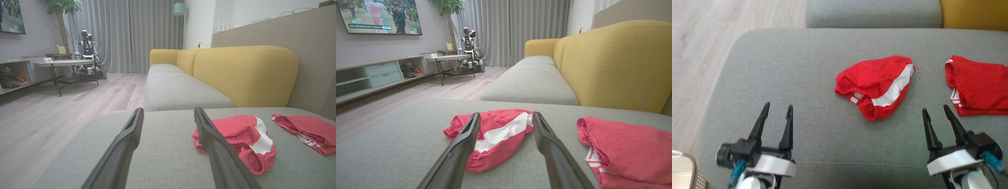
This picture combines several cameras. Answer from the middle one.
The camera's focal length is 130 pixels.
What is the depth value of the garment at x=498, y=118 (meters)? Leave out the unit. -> 0.301
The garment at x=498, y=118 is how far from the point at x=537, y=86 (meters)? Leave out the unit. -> 0.539
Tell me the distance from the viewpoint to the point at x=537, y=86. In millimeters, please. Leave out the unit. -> 777
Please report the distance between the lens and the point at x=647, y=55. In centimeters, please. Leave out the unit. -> 45.4
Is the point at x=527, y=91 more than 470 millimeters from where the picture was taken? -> Yep.
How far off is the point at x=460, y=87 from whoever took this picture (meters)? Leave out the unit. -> 2.150
